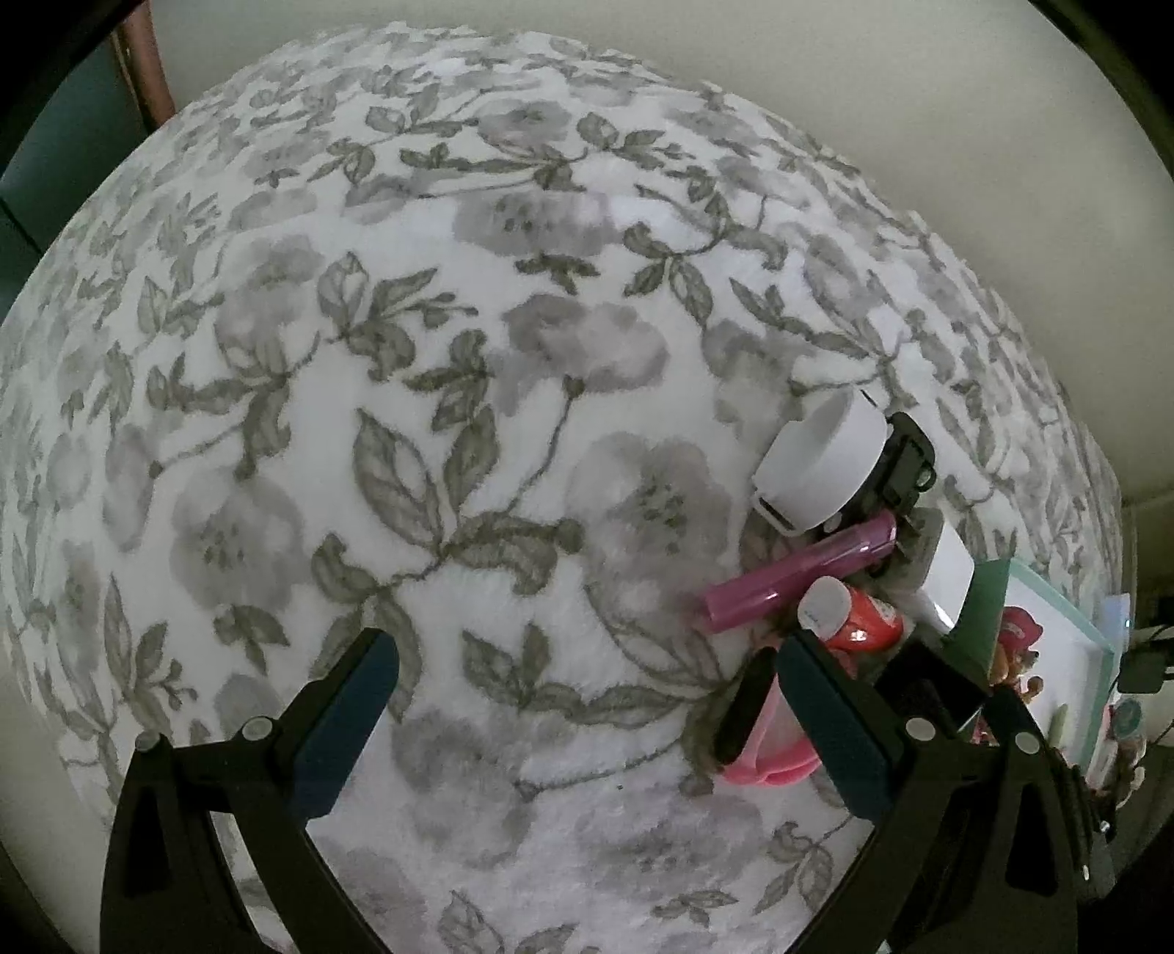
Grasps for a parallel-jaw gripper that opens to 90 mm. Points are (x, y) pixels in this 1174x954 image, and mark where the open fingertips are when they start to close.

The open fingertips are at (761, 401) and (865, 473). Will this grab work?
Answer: Yes

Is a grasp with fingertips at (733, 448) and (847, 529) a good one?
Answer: Yes

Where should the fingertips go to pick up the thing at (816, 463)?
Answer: [[750, 402], [857, 522]]

